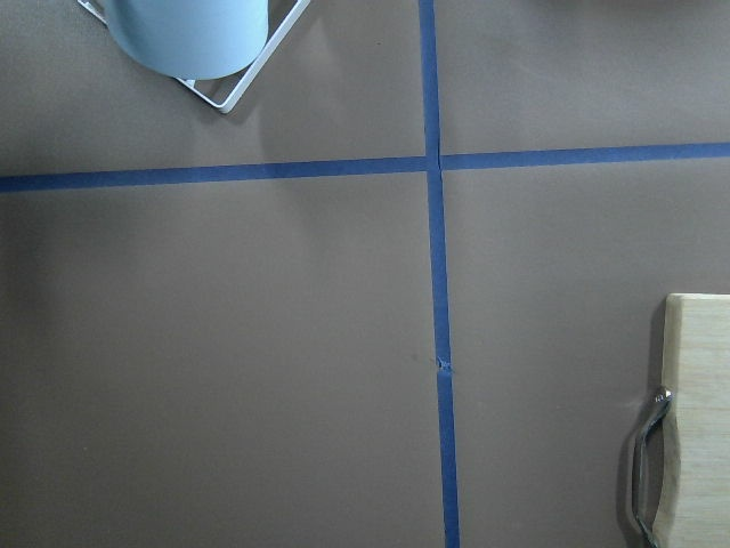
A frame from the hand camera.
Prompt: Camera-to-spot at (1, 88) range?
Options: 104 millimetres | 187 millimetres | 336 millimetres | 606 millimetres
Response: 336 millimetres

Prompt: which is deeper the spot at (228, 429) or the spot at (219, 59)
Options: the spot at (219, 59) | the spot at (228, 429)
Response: the spot at (228, 429)

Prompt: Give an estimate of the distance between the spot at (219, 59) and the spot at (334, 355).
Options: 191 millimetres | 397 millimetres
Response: 191 millimetres

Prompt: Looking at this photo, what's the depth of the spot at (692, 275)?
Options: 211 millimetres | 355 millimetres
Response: 355 millimetres

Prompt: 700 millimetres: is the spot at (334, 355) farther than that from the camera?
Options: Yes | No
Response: No

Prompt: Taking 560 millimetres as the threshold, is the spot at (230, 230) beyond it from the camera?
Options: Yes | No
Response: No

